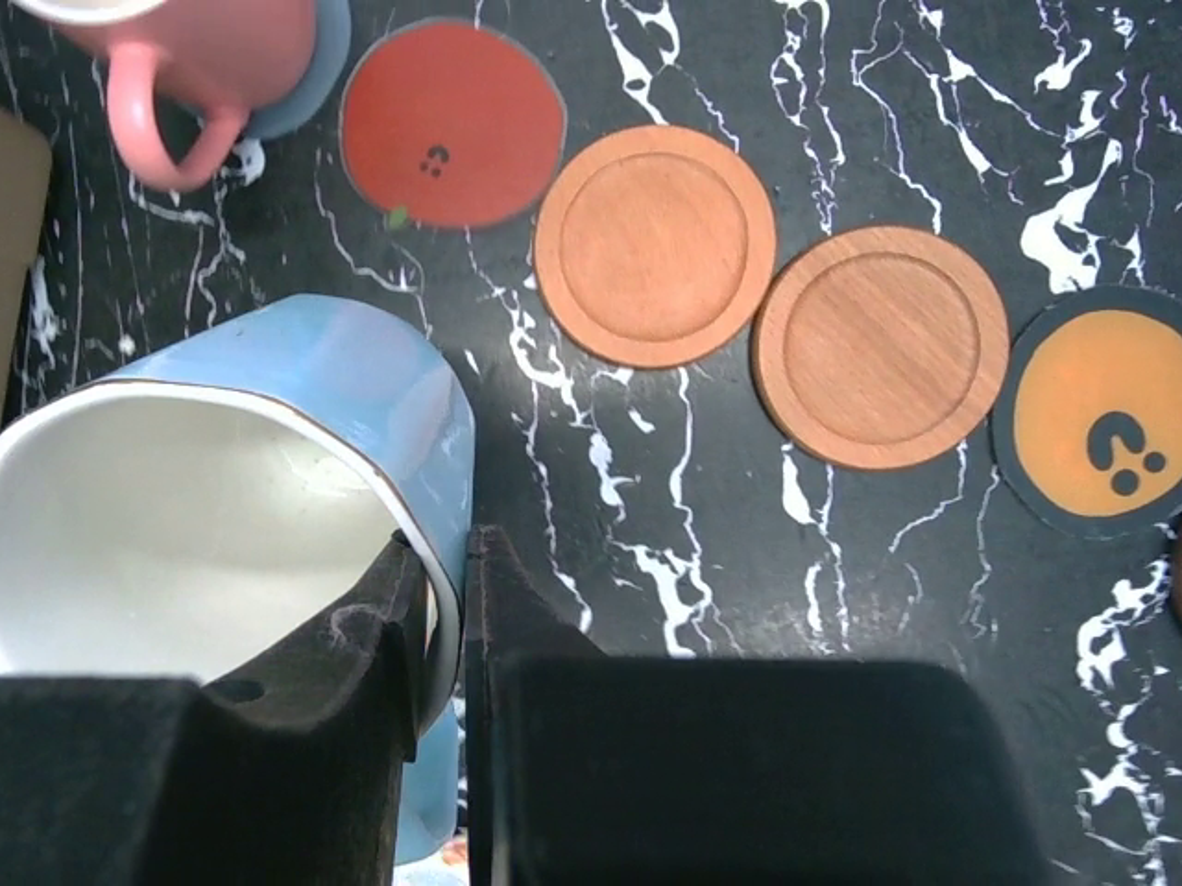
Give me the width of the orange coaster near (652, 222), please.
[A] 6 cm [B] 3 cm [C] 9 cm [D] 4 cm
Answer:
[C] 9 cm
At what distance from the camera does the pink cup near (213, 50) appear?
[A] 24 cm [B] 16 cm
Answer:
[A] 24 cm
When you look at this picture and think about how far things are from the camera, which would you say is nearer, the blue-grey coaster near (277, 119) or the blue cup near (191, 499)?
[A] the blue-grey coaster [B] the blue cup
Answer:
[B] the blue cup
